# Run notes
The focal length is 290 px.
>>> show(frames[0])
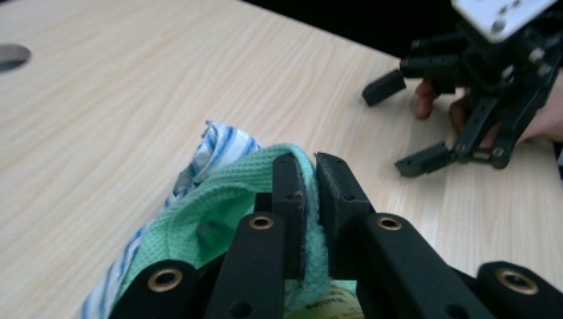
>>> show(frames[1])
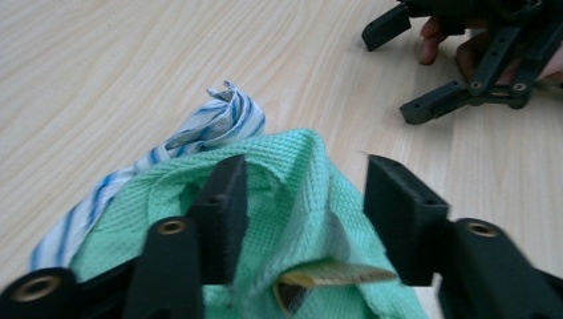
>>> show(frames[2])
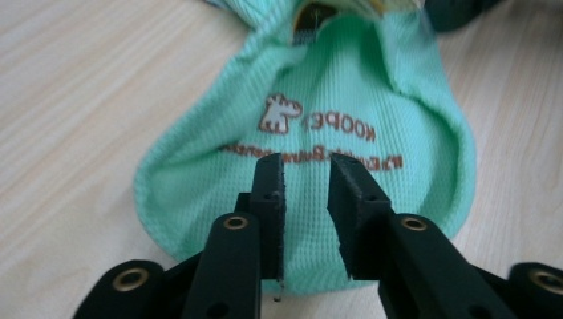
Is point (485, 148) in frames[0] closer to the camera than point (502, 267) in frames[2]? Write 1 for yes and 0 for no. 0
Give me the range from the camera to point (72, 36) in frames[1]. 8.6 inches
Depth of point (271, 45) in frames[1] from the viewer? 9.7 inches
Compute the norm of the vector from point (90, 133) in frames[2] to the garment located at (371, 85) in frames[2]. 5.9 inches
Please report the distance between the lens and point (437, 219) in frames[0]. 8.8 inches
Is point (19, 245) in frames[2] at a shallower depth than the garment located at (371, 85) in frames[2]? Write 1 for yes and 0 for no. 1
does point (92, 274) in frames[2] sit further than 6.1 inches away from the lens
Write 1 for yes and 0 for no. 0
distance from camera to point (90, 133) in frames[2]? 5.6 inches
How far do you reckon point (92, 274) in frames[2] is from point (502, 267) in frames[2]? 7.1 inches
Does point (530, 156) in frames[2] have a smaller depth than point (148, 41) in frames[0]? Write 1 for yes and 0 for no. 1
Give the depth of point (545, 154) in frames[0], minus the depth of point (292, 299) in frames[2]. 7.0 inches
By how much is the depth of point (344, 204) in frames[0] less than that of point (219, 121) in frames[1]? 2.2 inches
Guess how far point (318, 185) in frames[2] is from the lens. 4.7 inches
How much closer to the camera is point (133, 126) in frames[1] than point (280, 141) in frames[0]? 2.6 inches
